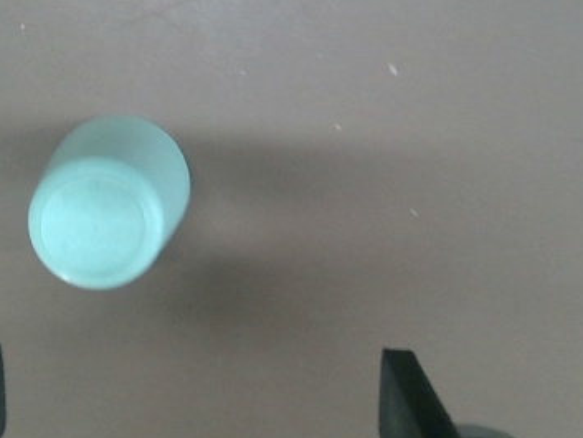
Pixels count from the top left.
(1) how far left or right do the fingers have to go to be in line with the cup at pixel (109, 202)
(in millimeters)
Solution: Roughly 42 mm to the left for the cup at pixel (109, 202).
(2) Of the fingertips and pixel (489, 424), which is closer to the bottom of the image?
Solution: Pixel (489, 424) is closer to the bottom edge than the fingertips.
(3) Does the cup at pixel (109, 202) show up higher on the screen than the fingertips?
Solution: Yes.
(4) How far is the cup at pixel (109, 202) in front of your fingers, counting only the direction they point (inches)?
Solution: Something like 4.1 in.
